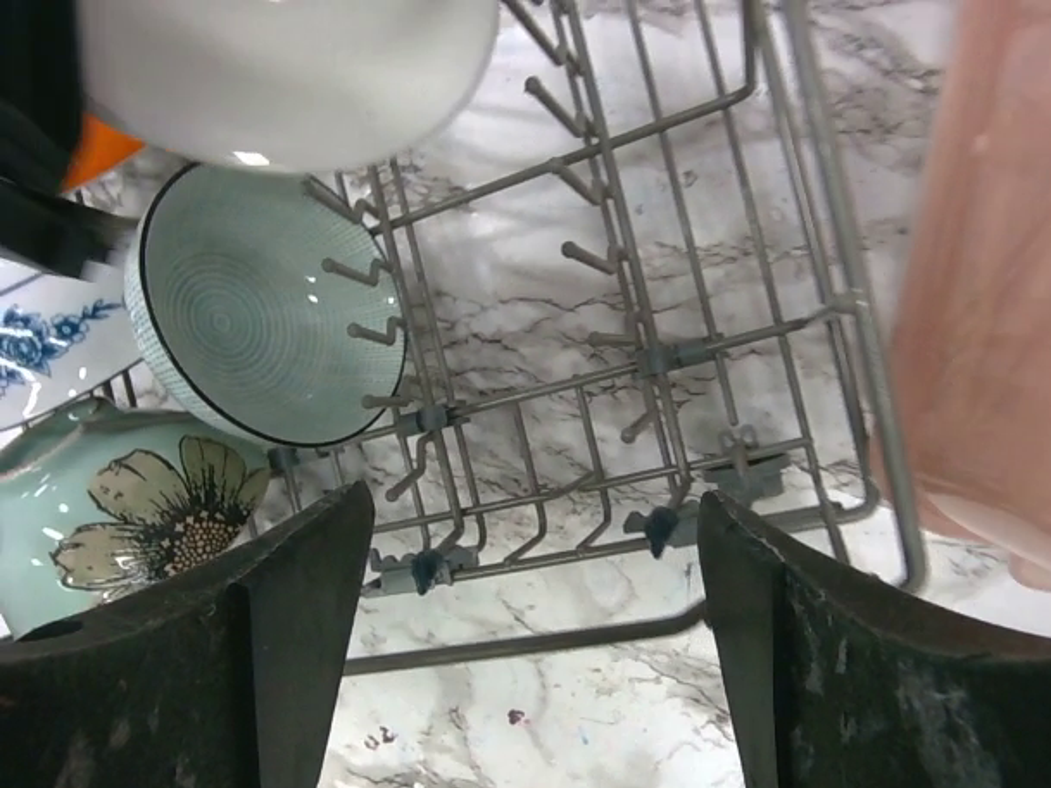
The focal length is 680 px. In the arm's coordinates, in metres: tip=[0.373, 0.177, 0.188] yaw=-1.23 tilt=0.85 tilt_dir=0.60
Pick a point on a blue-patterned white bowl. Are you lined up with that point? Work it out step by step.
Blue-patterned white bowl: at (244, 306)
Where the gripper would land if lowered straight down: (653, 441)
Offset right in the picture ≈ -0.139 m
Offset up in the picture ≈ 0.059 m
Picture right, in the arm's axes = (cos(yaw), sin(yaw)) = (cos(-1.23), sin(-1.23)) = (0.334, -0.942)
Picture up, in the arm's axes = (-sin(yaw), cos(yaw)) = (0.942, 0.334)
Move = offset right · picture right + offset up · picture up = -0.139 · (0.334, -0.942) + 0.059 · (0.942, 0.334) = (0.009, 0.151) m
Goal = tip + move = (0.373, 0.177) + (0.009, 0.151) = (0.382, 0.328) m
Distance to move = √(0.009² + 0.151²) = 0.151 m
Lined up (within 0.02 m)? 0.151 ≥ 0.02, so no
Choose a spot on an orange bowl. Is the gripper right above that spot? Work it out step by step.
Orange bowl: at (106, 147)
Where the gripper would land if lowered straight down: (653, 441)
Offset right in the picture ≈ -0.203 m
Offset up in the picture ≈ 0.126 m
Picture right, in the arm's axes = (cos(yaw), sin(yaw)) = (cos(-1.23), sin(-1.23)) = (0.334, -0.942)
Picture up, in the arm's axes = (-sin(yaw), cos(yaw)) = (0.942, 0.334)
Move = offset right · picture right + offset up · picture up = -0.203 · (0.334, -0.942) + 0.126 · (0.942, 0.334) = (0.051, 0.233) m
Goal = tip + move = (0.373, 0.177) + (0.051, 0.233) = (0.424, 0.410) m
Distance to move = √(0.051² + 0.233²) = 0.239 m
Lined up (within 0.02 m)? 0.239 ≥ 0.02, so no
